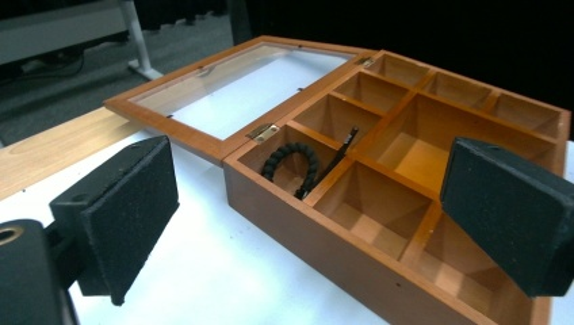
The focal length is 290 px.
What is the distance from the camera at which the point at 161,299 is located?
7.28 inches

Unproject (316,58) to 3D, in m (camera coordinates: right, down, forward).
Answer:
(0.040, -0.143, 0.404)

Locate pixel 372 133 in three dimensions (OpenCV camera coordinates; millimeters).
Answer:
(69, -24, 236)

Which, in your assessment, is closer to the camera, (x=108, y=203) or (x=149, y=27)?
(x=108, y=203)

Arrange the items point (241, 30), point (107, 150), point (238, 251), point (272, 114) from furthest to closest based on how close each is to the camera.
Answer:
point (241, 30) → point (107, 150) → point (272, 114) → point (238, 251)

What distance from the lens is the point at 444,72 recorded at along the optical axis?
1.077 feet

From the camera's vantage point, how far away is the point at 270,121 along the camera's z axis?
0.24 meters

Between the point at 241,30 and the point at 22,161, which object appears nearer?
the point at 22,161

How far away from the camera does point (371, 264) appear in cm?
16.2

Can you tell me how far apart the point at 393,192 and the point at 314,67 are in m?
0.26

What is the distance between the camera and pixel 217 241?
0.22 m

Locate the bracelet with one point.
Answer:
(294, 163)

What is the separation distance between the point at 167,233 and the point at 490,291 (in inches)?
9.06

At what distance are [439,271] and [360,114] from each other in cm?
14.1

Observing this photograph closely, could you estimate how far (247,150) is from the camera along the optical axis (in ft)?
0.70

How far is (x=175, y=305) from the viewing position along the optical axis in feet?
0.60

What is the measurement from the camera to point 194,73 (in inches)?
14.58

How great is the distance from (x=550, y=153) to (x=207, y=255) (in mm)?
281
